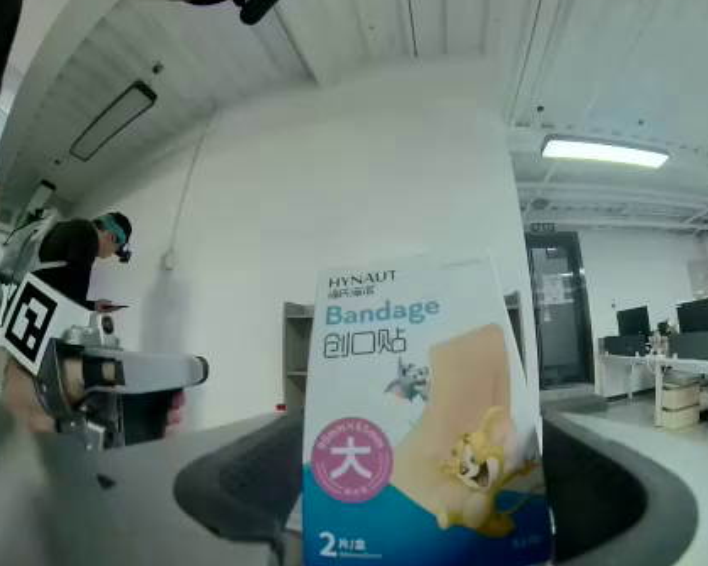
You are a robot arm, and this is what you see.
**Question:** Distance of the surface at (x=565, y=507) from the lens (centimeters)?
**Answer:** Roughly 4.5 cm from the viewpoint.

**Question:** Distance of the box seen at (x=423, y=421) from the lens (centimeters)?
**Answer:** Roughly 7.4 cm from the viewpoint.

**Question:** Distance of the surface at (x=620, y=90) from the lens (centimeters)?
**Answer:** Roughly 95.6 cm from the viewpoint.

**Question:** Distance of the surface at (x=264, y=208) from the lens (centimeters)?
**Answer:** Roughly 132.5 cm from the viewpoint.

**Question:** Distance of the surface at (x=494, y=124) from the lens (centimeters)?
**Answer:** Roughly 102.1 cm from the viewpoint.

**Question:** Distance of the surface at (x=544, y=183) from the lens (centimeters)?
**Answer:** Roughly 204.3 cm from the viewpoint.

